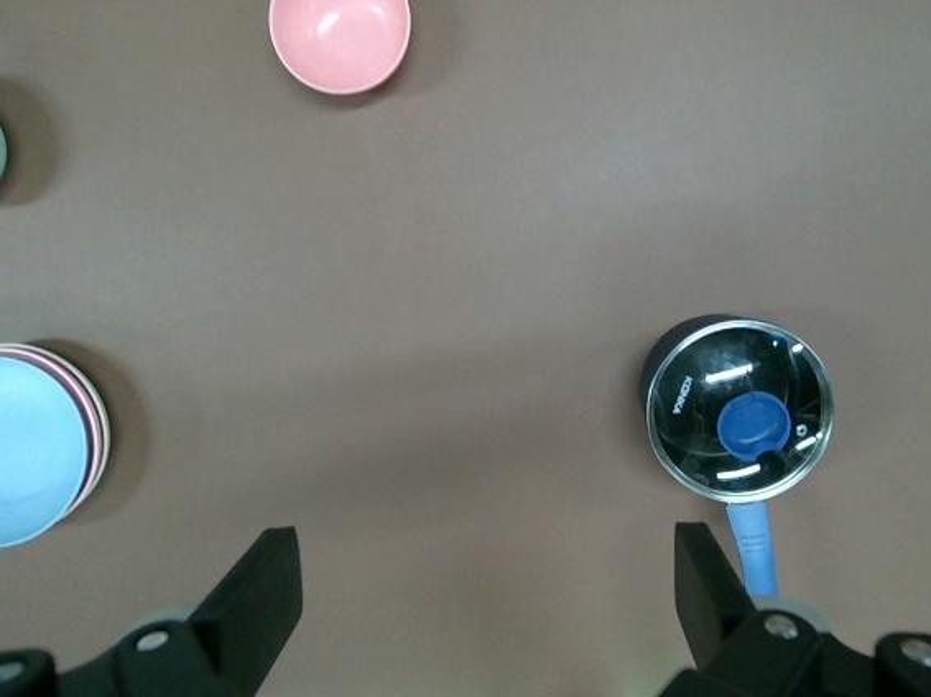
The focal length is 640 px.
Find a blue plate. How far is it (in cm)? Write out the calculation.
Position in the image: (28, 449)
Edge pixels: (44, 370), (44, 530)
Apparent size = 530 - 370 = 160 px
Actual size ~ 16.5 cm
Depth = focal length * actual size / apparent size = 640 * 16.5 / 160 = 66.0 cm
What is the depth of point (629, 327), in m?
0.67
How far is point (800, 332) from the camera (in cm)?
66.0
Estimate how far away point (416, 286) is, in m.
0.67
